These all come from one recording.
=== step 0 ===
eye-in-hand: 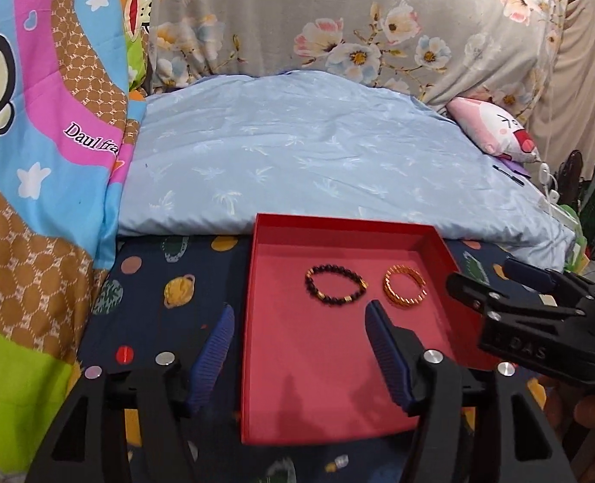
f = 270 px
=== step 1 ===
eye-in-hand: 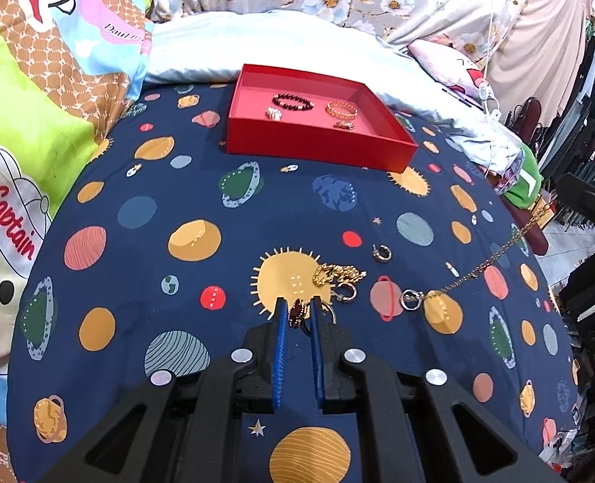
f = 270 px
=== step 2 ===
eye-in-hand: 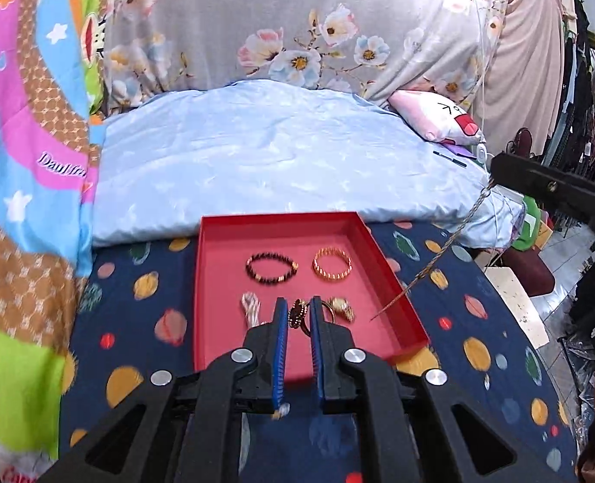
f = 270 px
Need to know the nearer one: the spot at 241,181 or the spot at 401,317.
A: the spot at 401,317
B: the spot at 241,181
A
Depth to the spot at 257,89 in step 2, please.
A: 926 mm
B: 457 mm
A
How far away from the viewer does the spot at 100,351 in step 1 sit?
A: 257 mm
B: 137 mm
B
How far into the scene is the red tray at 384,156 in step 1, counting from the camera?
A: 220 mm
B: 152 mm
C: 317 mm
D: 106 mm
C
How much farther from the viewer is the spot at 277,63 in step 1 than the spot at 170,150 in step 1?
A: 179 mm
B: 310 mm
A
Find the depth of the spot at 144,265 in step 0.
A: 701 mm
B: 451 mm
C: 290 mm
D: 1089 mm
C
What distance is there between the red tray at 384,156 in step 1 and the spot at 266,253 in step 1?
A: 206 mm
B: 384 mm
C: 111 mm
A
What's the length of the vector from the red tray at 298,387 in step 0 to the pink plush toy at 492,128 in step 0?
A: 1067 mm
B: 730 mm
A
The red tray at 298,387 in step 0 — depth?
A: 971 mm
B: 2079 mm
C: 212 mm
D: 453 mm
C
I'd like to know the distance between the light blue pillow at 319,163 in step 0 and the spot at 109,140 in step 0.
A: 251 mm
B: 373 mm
B
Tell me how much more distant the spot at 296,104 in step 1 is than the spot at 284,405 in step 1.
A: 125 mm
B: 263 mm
B
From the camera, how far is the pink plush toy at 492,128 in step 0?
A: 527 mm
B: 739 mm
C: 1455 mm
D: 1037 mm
B
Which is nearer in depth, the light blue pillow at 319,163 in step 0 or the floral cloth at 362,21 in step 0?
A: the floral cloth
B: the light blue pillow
B
